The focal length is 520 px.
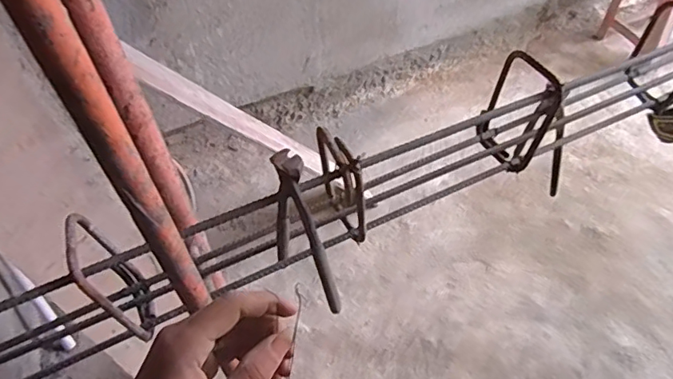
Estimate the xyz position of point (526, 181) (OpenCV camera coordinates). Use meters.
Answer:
(0.746, -0.030, 2.036)

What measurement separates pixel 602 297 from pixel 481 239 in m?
0.426

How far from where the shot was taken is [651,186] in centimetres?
204.4

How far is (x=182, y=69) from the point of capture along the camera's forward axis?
184.6 centimetres

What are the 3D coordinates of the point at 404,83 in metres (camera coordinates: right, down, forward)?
(0.325, -0.510, 2.495)

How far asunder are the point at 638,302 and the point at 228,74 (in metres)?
1.611

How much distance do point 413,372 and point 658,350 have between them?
0.734 meters

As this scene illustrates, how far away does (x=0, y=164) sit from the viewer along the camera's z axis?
3.175 ft

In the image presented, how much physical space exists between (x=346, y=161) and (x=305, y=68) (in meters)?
1.630

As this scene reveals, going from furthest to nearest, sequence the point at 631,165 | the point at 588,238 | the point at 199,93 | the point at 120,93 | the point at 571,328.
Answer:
the point at 631,165
the point at 588,238
the point at 571,328
the point at 199,93
the point at 120,93

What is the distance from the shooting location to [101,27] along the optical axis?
446 mm

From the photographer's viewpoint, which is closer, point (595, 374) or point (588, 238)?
point (595, 374)

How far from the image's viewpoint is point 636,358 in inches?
60.89

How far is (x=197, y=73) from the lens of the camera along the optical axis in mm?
1875

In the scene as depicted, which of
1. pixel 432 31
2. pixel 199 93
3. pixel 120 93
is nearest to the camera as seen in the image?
pixel 120 93

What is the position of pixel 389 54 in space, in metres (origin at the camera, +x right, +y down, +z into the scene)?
(0.236, -0.598, 2.302)

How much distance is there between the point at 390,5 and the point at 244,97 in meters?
0.713

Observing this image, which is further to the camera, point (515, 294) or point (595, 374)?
point (515, 294)

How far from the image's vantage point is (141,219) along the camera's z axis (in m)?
0.364

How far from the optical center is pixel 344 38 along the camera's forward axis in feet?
6.987

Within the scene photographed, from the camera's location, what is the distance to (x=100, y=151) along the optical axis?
31.3 centimetres

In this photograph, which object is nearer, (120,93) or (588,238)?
(120,93)

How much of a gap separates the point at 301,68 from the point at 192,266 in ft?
5.810
